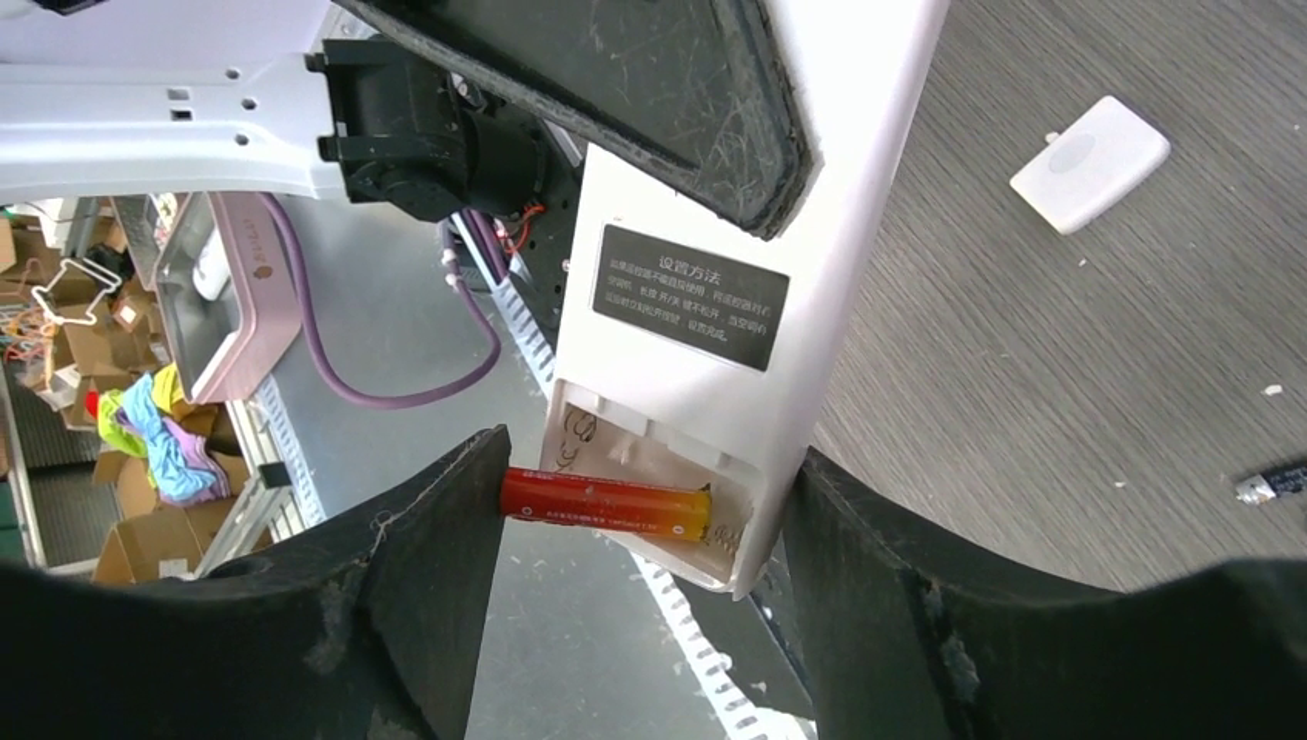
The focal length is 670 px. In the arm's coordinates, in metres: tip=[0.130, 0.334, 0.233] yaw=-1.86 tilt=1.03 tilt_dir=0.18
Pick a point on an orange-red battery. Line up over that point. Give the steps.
Orange-red battery: at (541, 497)
Going straight down, the gripper lands at: (643, 447)
Error right in the picture: about -0.008 m
Error up in the picture: about -0.009 m
Picture right, in the arm's axes = (cos(yaw), sin(yaw)) = (cos(-1.86), sin(-1.86)) = (-0.285, -0.958)
Picture up, in the arm's axes = (-sin(yaw), cos(yaw)) = (0.958, -0.285)
Move = error right * picture right + error up * picture up = -0.008 * (-0.285, -0.958) + (-0.009) * (0.958, -0.285) = (-0.006, 0.010) m
Goal = tip + move = (0.130, 0.334) + (-0.006, 0.010) = (0.124, 0.344) m
Distance to move = sqrt((-0.006)^2 + 0.010^2) = 0.012 m
Lined up already (within 0.02 m)? 0.012 < 0.02, so yes
